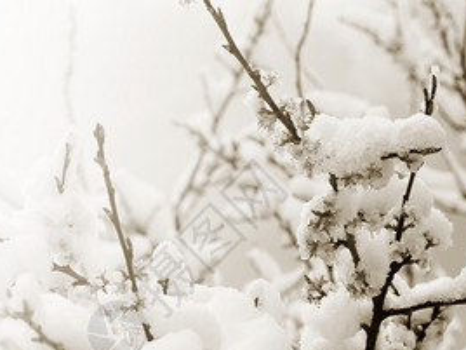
Q1. From this vantage point, how far off is the thin twig seen at (117, 223)? [cm] Return JSON.
A1. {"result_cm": 85.0}

Q2. How far is point (148, 316) from me, looking through this camera? [cm] Return JSON.
A2. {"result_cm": 87.5}

Q3. What is the Euclidean distance between point (237, 329) and the thin twig seen at (117, 223)? [cm] Return JSON.
A3. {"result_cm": 18.1}

Q4. Quick one: depth of point (372, 145)? [cm] Return JSON.
A4. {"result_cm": 92.4}

